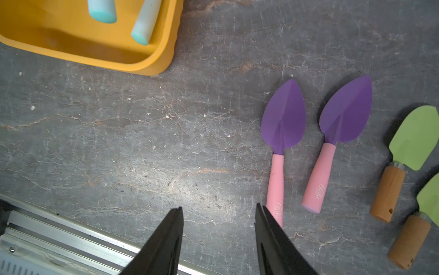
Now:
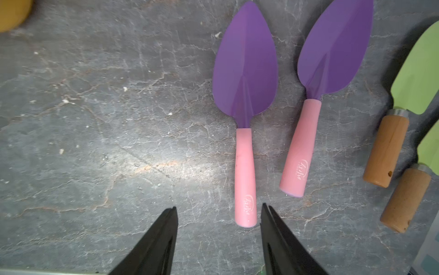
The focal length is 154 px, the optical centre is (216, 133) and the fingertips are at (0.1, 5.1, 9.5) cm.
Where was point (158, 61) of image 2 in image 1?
[228, 102]
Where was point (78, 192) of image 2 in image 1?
[154, 178]
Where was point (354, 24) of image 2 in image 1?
[359, 100]
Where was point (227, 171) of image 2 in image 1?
[260, 185]
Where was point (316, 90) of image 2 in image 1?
[332, 138]
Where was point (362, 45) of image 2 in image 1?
[366, 112]
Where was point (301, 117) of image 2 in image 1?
[321, 154]
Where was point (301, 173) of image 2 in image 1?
[319, 194]
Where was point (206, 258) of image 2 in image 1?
[232, 258]
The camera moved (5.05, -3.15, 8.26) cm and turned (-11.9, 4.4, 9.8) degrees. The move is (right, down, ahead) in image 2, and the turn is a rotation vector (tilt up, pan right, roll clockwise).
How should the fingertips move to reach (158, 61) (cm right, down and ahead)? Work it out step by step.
In image 1: (228, 102)
Lens distortion: small
Without the rotation = (228, 102) rotated by (11.9, -4.4, -9.8) degrees = (208, 66)
Parallax in x = 208 - 158 = 50 px
Pixels from centre = 208 - 216 = -8 px
Depth = (focal length * move right - pixels from centre * move ahead) / parallax = (154 * 5.05 - (-8) * 8.26) / 50 = (777.7 - (-66.08)) / 50 = 843.78 / 50 = 16.9 cm
Right of the camera ~ -6.4 cm
Down from the camera ~ -7.4 cm
From the fingertips = (right, down, depth) - fingertips = (-6.4, -7.4, 16.9) - (0.1, 5.1, 9.5) = (-6.5, -12.5, 7.4) cm
Would the fingertips close on that exact spot? no
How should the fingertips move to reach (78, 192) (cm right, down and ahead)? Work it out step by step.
In image 1: (154, 178)
Lens distortion: small
Without the rotation = (154, 178) rotated by (11.9, -4.4, -9.8) degrees = (149, 156)
Parallax in x = 149 - 78 = 71 px
Pixels from centre = 149 - 216 = -67 px
Depth = (focal length * move right - pixels from centre * move ahead) / parallax = (154 * 5.05 - (-67) * 8.26) / 71 = (777.7 - (-553.42)) / 71 = 1331.12 / 71 = 18.7 cm
Right of the camera ~ -16.8 cm
Down from the camera ~ 6.6 cm
From the fingertips = (right, down, depth) - fingertips = (-16.8, 6.6, 18.7) - (0.1, 5.1, 9.5) = (-16.9, 1.5, 9.2) cm
Would the fingertips close on that exact spot? no
